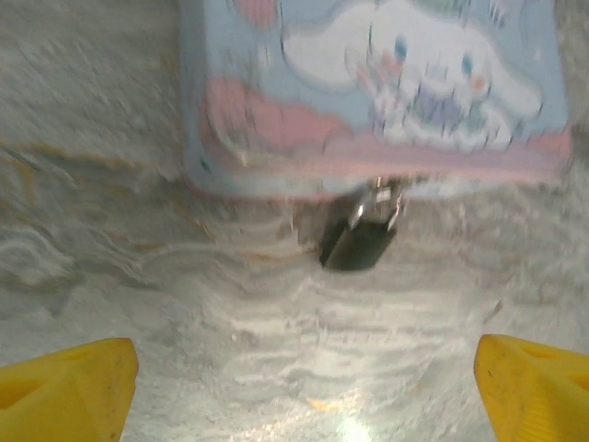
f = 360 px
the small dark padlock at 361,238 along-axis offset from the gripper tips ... 9 cm
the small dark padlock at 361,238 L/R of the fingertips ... right
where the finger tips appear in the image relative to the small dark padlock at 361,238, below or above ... below
